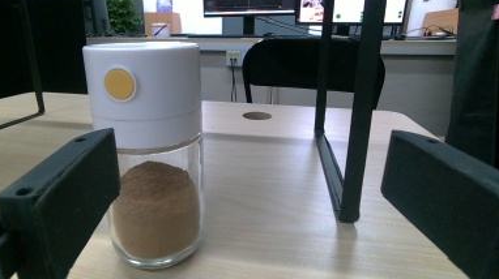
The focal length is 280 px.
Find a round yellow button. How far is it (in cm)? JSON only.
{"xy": [119, 84], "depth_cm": 12.8}
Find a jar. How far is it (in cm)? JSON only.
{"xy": [143, 74], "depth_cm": 12.8}
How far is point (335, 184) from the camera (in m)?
0.256
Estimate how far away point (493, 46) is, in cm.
101.7
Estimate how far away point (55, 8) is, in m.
1.360
